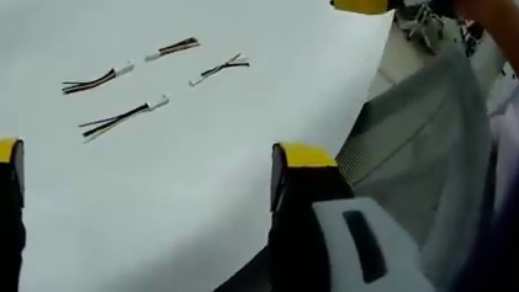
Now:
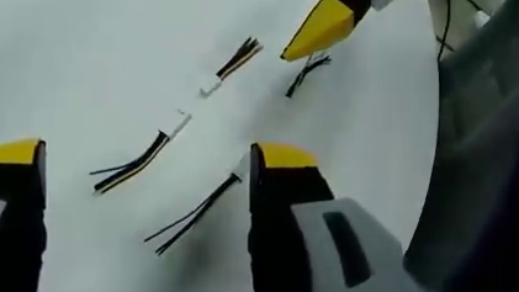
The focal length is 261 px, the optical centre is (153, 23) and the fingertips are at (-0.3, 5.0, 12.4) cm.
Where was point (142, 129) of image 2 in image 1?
[102, 65]
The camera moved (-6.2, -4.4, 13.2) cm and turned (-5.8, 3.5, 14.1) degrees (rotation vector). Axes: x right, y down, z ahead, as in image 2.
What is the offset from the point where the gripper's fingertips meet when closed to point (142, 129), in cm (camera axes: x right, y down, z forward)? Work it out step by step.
Match in image 1: (102, 65)
Lens distortion: small
Without the rotation = (102, 65) rotated by (5.8, -3.5, -14.1) degrees = (95, 52)
Shift in y = 52 − 129 = -77 px
Pixels from centre = 52 − 23 = 29 px
Depth = (focal length × move down − pixels from centre × move ahead) / shift = (261 × (-4.4) − 29 × 13.2) / (-77) = (-1148.4 − 382.8) / (-77) = -1531.2 / (-77) = 19.9 cm
Right of the camera ≈ -0.9 cm
Down from the camera ≈ 8.6 cm
From the fingertips = (right, down, depth) − fingertips = (-0.9, 8.6, 19.9) − (-0.3, 5.0, 12.4) = (-0.6, 3.6, 7.5) cm
Between the fingers? no
